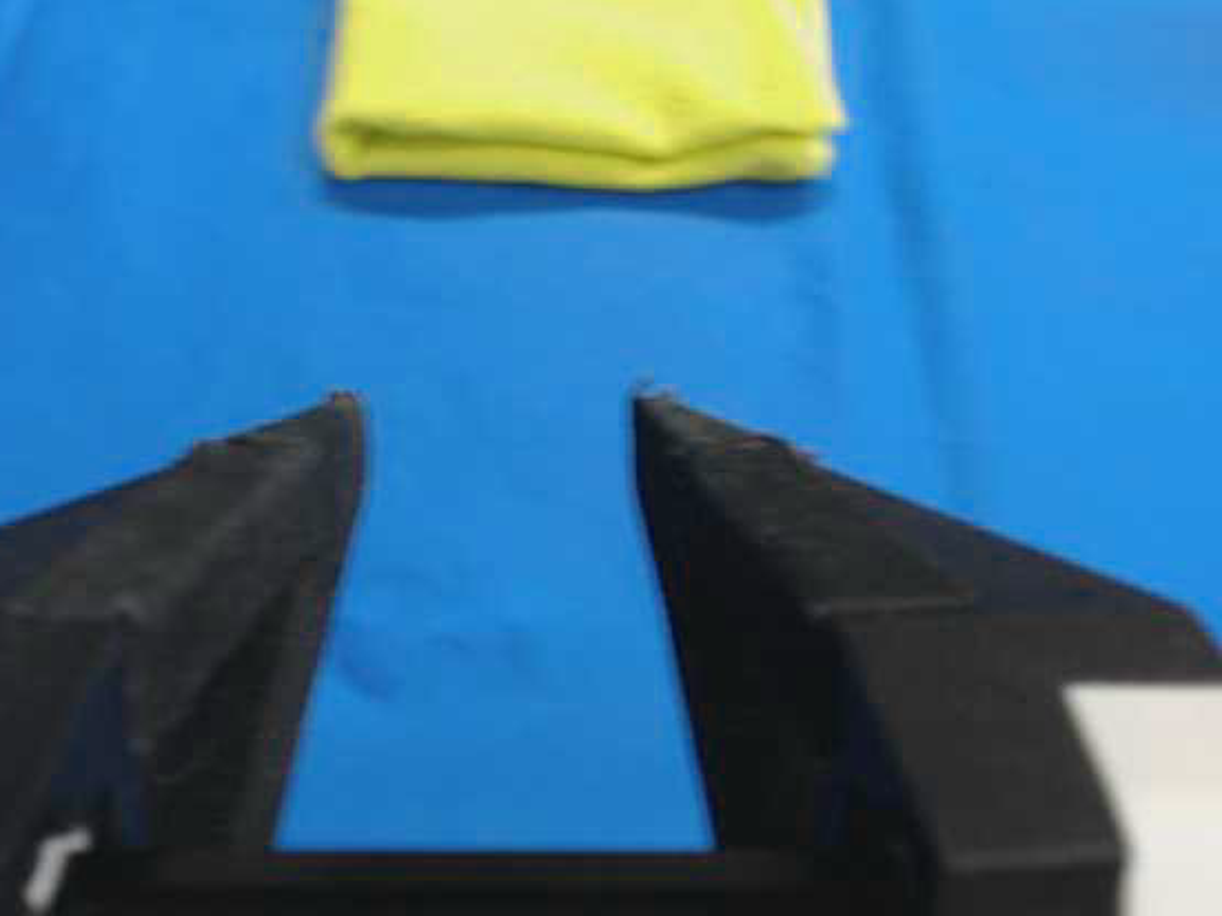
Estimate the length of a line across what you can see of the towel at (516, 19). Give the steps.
Physical size ≈ 14.7 cm
Edge pixels: (340, 19), (826, 19)
Apparent size = 826 - 340 = 486 px
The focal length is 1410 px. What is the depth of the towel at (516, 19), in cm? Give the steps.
Distance from the camera = focal length * physical size / apparent size = 1410 * 14.7 / 486 = 42.6 cm
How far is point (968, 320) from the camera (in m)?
0.382
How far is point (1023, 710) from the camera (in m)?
0.088
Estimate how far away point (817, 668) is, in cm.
9.6
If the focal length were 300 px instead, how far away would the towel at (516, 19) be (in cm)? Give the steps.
Distance from the camera = focal length * physical size / apparent size = 300 * 14.7 / 486 = 9.1 cm
